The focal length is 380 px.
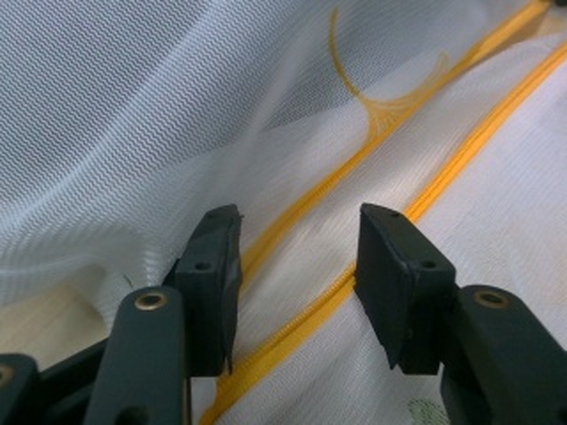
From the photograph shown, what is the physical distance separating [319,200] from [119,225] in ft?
0.207

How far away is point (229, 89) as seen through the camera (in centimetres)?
8.3

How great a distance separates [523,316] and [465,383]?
0.016 m

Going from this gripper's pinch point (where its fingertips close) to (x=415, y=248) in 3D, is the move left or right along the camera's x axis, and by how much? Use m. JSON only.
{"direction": "right", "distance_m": 0.023}

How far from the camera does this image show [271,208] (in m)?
0.113

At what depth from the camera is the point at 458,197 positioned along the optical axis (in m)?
0.128

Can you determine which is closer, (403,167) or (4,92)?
(4,92)

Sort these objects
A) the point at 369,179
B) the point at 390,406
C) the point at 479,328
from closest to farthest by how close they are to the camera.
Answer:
the point at 479,328
the point at 390,406
the point at 369,179

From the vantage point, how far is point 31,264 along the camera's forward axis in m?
0.074

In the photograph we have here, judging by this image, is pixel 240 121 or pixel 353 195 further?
pixel 353 195

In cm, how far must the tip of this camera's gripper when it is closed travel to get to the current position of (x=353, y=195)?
2.4

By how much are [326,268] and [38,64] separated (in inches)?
3.25

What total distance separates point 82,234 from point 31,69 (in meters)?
0.036

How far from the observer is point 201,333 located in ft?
0.249

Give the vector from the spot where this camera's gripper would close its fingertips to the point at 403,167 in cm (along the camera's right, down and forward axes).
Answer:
(3.6, -2.2, 1.9)

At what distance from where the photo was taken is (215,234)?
0.086 m

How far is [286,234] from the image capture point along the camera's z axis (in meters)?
0.111

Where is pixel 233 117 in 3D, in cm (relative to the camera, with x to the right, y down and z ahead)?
(-1.1, -2.1, 8.6)

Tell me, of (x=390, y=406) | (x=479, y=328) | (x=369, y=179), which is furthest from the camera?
(x=369, y=179)

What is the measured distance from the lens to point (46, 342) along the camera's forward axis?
0.090 m

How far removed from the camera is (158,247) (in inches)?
3.26

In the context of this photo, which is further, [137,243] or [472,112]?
[472,112]

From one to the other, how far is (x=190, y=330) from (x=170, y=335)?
0.015 m

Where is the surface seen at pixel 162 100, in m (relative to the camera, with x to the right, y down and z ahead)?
(-0.028, -0.026, 0.087)

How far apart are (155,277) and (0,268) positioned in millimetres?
30

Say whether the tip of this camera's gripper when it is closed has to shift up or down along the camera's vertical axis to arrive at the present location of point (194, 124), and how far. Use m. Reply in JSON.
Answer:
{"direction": "up", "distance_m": 0.025}

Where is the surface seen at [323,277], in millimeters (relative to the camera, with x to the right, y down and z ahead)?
(10, 17, 103)
